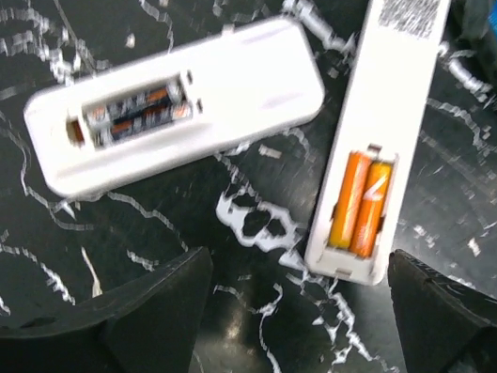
How wide does the smooth white plastic remote at x=136, y=120 measure in cm? Tell me briefly. Maybe 5.0 cm.
Give me the range from the camera to the smooth white plastic remote at x=136, y=120. (in cm) Tell me briefly. Close to 16.3 cm.
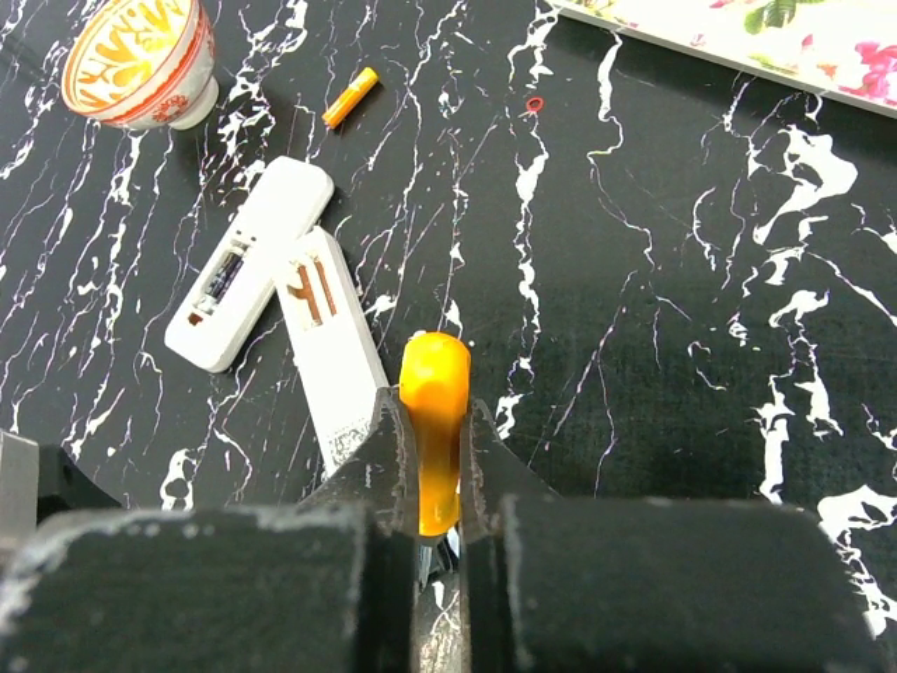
Give me the range from the camera to the white remote at x=231, y=290. (in cm) Tell me briefly. Close to 30.4 cm.
